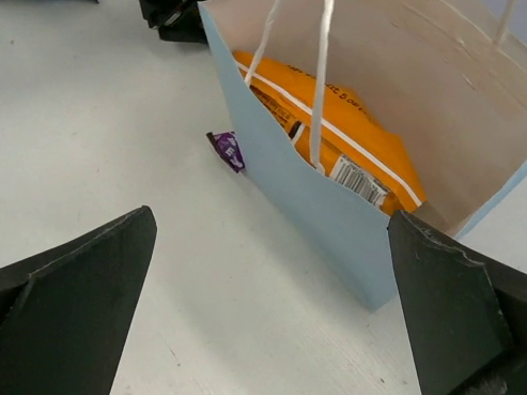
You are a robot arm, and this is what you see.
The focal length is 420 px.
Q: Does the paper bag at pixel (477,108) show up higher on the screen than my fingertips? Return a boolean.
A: True.
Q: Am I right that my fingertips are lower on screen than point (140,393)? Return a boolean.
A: False.
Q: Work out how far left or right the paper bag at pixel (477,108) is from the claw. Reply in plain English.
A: The side-to-side move that centers the gripper on the paper bag at pixel (477,108) is 14.0 cm to the right.
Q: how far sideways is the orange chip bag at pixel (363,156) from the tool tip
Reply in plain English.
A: For the fingers to line up with the orange chip bag at pixel (363,156), the hand should shift 5.4 cm to the right.
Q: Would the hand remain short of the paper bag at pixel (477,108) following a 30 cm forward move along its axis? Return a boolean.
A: false
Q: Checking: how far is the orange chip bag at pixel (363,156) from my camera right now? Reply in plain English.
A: The orange chip bag at pixel (363,156) sits 27.2 cm from the camera.
